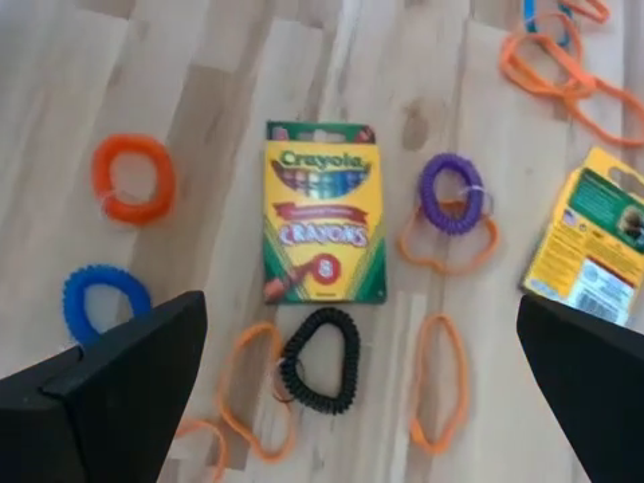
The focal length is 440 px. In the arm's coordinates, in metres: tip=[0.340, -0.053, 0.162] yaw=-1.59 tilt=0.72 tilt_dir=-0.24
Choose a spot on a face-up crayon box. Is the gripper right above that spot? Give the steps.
Face-up crayon box: at (324, 220)
Going straight down, the gripper lands at: (296, 368)
Error right in the image ≈ 0.014 m
Error up in the image ≈ 0.084 m
Image right, in the arm's axes = (cos(yaw), sin(yaw)) = (cos(-1.59), sin(-1.59)) = (-0.019, -1.000)
Image up, in the arm's axes = (-sin(yaw), cos(yaw)) = (1.000, -0.019)
Move = error right · image right + error up · image up = 0.014 · (-0.019, -1.000) + 0.084 · (1.000, -0.019) = (0.084, -0.016) m
Goal = tip + move = (0.340, -0.053) + (0.084, -0.016) = (0.424, -0.069) m
Length of the move = √(0.084² + (-0.016)²) = 0.086 m
Lined up (within 0.02 m)? 0.086 ≥ 0.02, so no
